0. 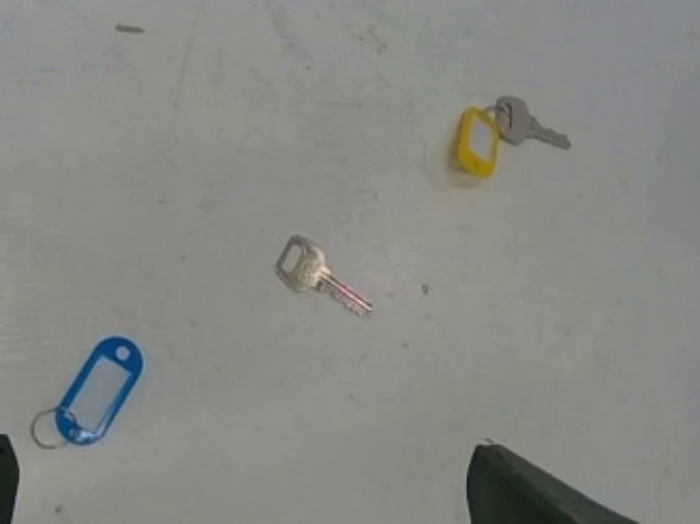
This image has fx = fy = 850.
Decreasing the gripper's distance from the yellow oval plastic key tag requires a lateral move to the right.
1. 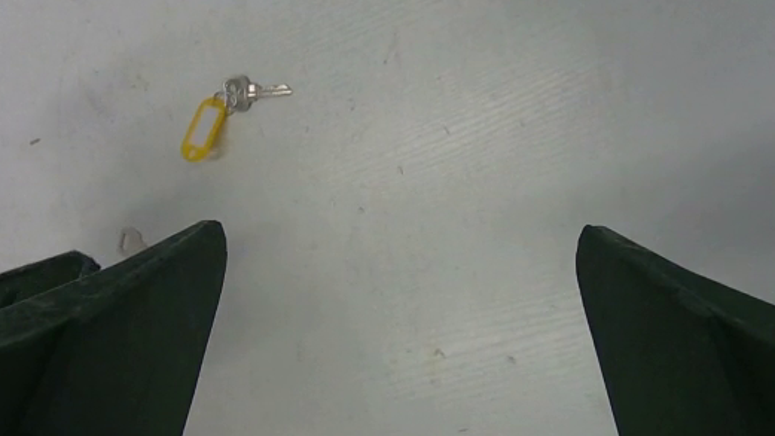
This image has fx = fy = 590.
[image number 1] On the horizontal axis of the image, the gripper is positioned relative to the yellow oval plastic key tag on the right.
